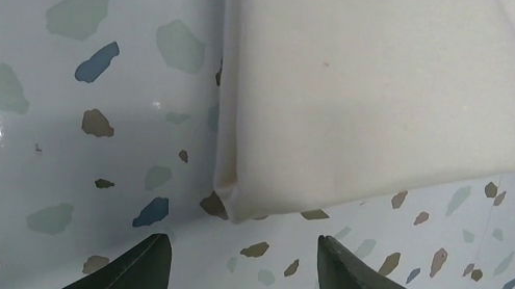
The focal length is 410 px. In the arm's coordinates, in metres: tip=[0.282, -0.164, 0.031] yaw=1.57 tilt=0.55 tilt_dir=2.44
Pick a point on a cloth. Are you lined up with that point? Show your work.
Cloth: pixel (409, 55)
Spot straight below the gripper: (223, 213)
Offset right in the picture ≈ 0.063 m
Offset up in the picture ≈ 0.064 m
Picture right, in the arm's axes = (cos(yaw), sin(yaw)) = (cos(1.57), sin(1.57)) = (0.001, 1.000)
Picture up, in the arm's axes = (-sin(yaw), cos(yaw)) = (-1.000, 0.001)
Move = offset right × picture right + offset up × picture up = 0.063 × (0.001, 1.000) + 0.064 × (-1.000, 0.001) = (-0.064, 0.063) m
Target = tip + move = (0.282, -0.164) + (-0.064, 0.063) = (0.218, -0.101) m
Distance to move = √((-0.064)² + 0.063²) = 0.090 m
Lined up (within 0.02 m)? 0.090 ≥ 0.02, so no
